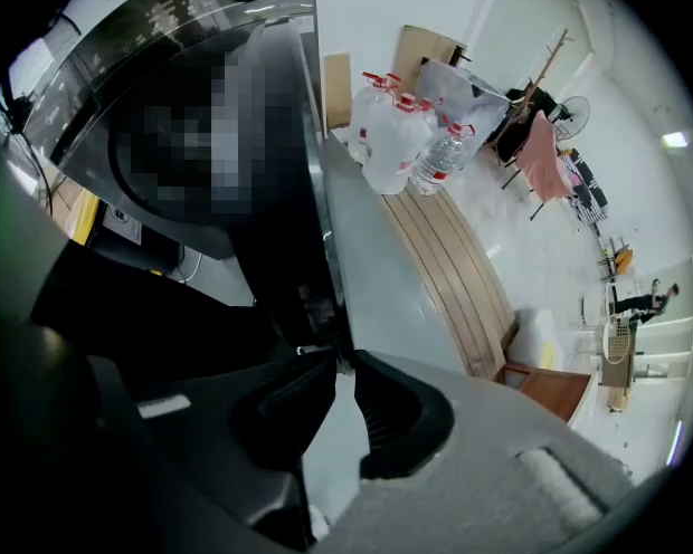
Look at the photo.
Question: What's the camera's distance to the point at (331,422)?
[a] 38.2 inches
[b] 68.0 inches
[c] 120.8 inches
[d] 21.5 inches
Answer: [d] 21.5 inches

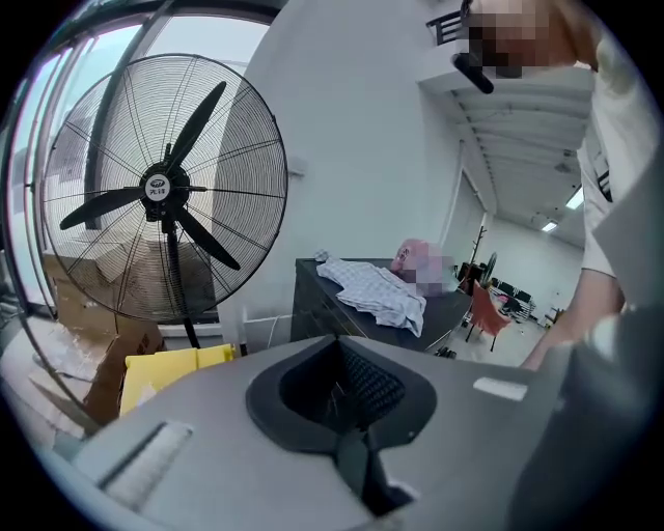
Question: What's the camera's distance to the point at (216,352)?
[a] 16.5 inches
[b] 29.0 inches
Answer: [a] 16.5 inches

